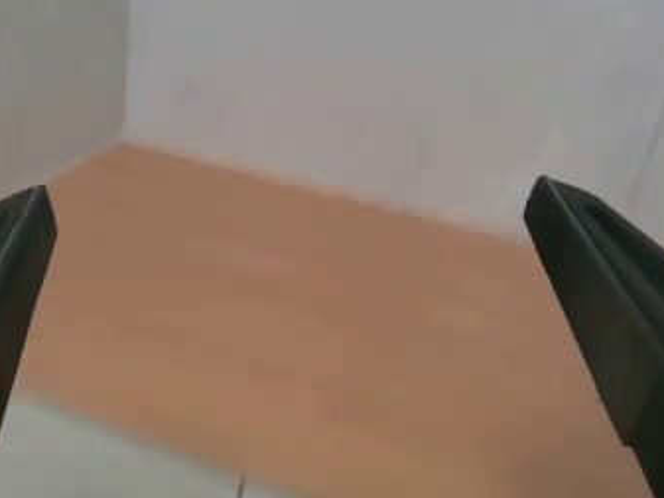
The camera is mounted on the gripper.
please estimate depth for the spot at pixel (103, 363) ~54.8cm
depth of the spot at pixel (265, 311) ~66.5cm
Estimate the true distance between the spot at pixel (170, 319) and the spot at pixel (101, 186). ~32.4cm
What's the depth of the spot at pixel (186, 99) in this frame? ~101.8cm
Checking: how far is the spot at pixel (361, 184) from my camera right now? ~102.6cm
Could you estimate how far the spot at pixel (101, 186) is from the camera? ~85.6cm
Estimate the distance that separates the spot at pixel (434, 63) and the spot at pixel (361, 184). ~21.3cm
